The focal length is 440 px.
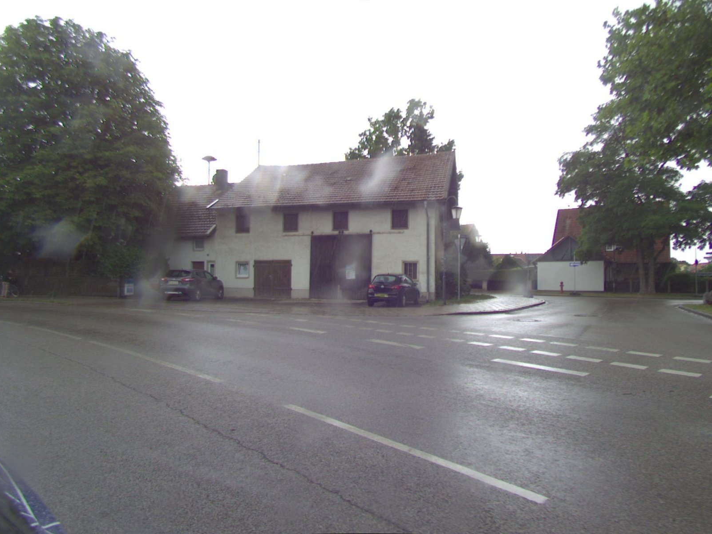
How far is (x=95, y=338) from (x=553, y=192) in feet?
112

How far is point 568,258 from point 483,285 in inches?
329

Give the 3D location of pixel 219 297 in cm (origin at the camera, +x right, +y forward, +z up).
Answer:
(-756, 2492, -165)

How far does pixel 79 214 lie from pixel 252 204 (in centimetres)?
1037

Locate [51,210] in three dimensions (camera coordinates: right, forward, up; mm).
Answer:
(-15047, 22379, 2713)

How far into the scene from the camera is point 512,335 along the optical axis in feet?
33.2

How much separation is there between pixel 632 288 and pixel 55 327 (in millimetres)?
40165

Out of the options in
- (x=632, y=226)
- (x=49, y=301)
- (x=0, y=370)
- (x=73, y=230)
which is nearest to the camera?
(x=0, y=370)

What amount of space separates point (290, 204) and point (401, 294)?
9.63 metres

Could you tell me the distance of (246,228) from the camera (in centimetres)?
2677

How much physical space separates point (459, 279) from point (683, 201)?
18701 mm

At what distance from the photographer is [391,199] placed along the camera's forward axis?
2343cm

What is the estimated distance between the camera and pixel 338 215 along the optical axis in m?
25.1

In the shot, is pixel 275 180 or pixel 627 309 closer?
pixel 627 309

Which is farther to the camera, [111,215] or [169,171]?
[169,171]

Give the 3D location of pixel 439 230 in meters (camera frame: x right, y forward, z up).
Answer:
(4.94, 25.95, 2.06)

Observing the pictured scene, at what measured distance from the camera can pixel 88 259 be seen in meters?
24.2

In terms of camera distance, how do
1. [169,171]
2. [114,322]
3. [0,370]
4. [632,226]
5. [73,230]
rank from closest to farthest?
[0,370] → [114,322] → [73,230] → [169,171] → [632,226]

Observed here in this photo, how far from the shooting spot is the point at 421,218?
77.6 feet

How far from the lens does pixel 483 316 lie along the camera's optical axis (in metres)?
15.4

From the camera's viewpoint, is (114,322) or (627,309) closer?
(114,322)

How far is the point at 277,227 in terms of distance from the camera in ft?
85.4

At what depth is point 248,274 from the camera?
2650 cm
